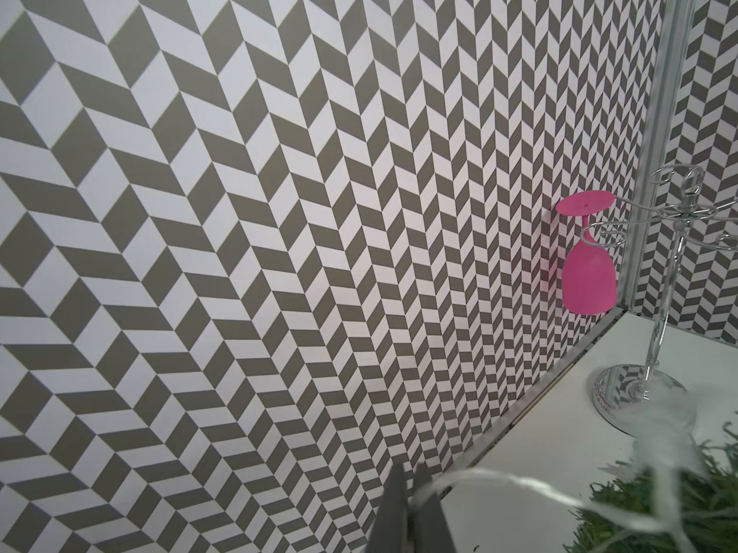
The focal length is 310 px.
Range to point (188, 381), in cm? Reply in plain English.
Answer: Along the camera's viewing axis, point (188, 381) is 28.4 cm out.
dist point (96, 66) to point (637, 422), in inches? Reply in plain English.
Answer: The estimated distance from point (637, 422) to point (96, 66) is 29.0 in.
